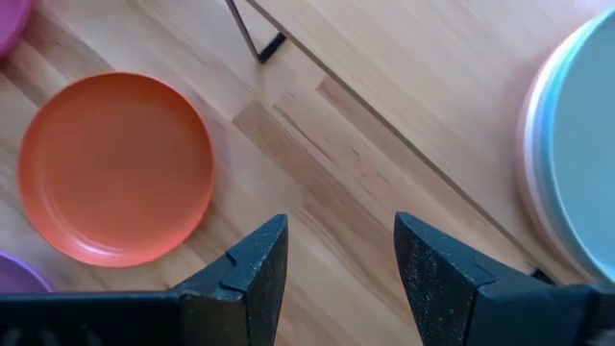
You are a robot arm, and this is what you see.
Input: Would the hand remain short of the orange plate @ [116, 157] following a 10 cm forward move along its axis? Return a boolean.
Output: true
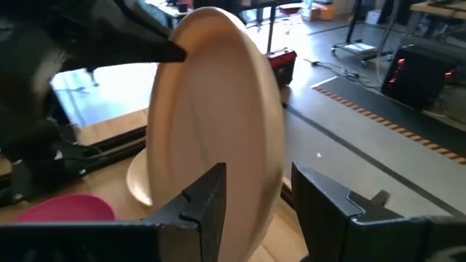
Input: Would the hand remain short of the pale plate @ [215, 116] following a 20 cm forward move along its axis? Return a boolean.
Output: false
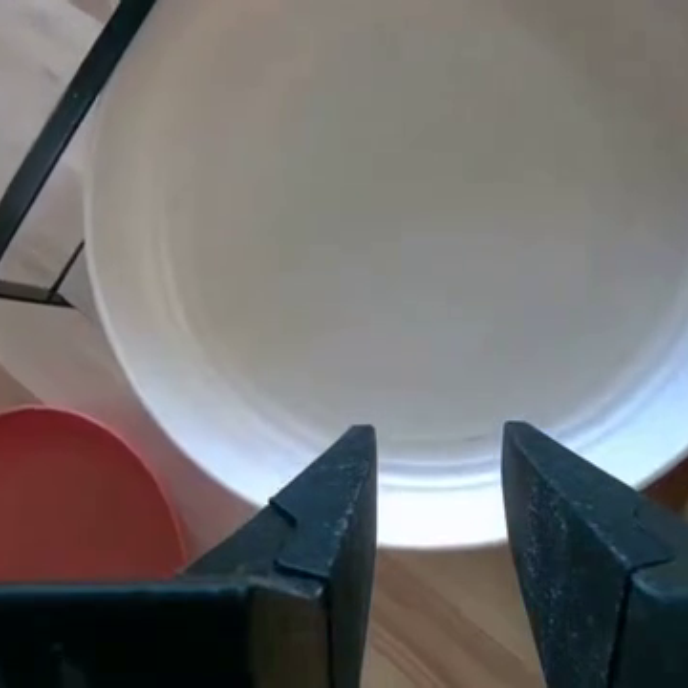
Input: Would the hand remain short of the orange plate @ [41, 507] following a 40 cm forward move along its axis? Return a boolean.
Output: false
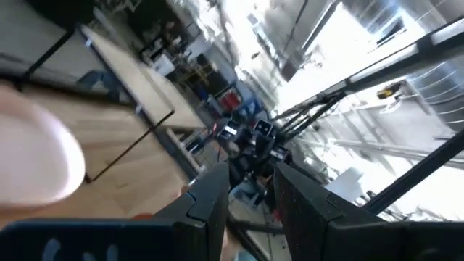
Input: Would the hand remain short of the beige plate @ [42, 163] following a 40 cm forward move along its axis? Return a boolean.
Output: false
